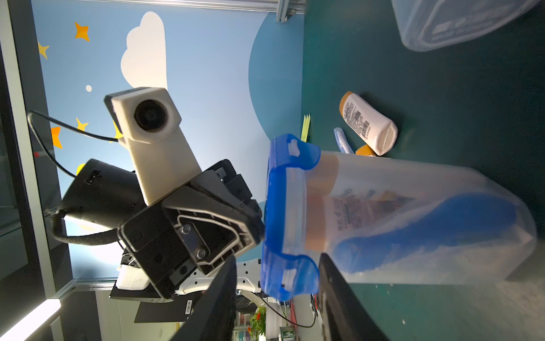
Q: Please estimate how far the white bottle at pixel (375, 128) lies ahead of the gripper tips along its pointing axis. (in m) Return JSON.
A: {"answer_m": 0.141}
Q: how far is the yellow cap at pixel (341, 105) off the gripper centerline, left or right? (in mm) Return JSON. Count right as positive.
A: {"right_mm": 105}
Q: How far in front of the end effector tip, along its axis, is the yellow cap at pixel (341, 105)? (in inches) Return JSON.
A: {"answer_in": 9.5}
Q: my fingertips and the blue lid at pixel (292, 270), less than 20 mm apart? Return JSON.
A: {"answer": true}
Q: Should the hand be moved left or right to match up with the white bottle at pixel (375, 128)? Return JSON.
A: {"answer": "right"}
